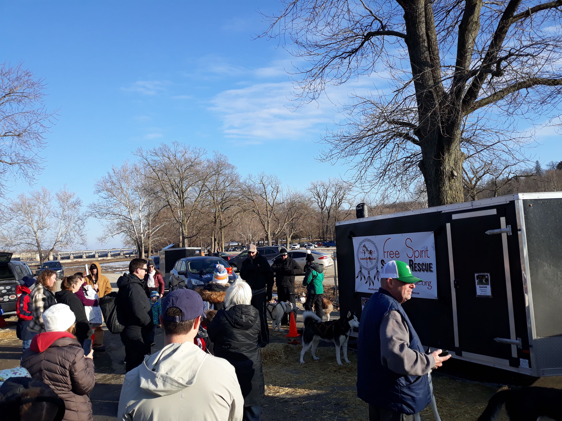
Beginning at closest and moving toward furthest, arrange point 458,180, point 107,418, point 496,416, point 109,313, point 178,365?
point 178,365 → point 496,416 → point 107,418 → point 109,313 → point 458,180

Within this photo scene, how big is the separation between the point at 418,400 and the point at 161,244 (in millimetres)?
61444

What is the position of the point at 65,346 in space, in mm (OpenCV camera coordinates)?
(-1773, 1124, 3195)

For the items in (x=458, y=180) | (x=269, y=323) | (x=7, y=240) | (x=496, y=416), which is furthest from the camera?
(x=7, y=240)

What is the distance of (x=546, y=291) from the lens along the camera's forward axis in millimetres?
4633

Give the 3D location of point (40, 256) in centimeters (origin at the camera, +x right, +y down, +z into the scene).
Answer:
(-2536, 487, 4088)

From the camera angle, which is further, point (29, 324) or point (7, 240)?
point (7, 240)

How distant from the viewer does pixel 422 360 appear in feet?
9.05

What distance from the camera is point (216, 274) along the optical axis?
7832mm

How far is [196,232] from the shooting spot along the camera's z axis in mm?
48344

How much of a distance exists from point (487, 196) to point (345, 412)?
3569 cm

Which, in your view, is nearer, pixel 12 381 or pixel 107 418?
pixel 12 381

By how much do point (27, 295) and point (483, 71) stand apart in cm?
999

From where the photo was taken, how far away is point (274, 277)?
11.8 metres

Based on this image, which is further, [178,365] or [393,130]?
[393,130]

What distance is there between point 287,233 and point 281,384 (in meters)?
63.2

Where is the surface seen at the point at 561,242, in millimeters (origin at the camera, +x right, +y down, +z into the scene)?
(3441, 394, 4766)

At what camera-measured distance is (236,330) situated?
4.01 m

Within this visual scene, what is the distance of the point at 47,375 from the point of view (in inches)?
121

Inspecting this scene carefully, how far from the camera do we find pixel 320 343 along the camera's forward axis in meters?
8.83

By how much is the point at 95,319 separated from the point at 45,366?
5495mm

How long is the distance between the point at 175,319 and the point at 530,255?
4.32 m

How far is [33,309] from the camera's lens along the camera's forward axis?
20.9ft
